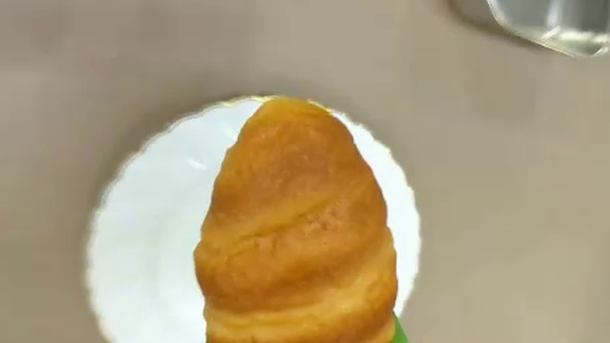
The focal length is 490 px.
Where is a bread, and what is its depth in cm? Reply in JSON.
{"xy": [296, 254], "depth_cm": 10.4}
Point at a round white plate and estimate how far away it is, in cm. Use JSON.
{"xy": [143, 288], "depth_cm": 30.2}
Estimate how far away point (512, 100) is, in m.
0.334
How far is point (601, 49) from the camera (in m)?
0.281
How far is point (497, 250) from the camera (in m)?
0.375
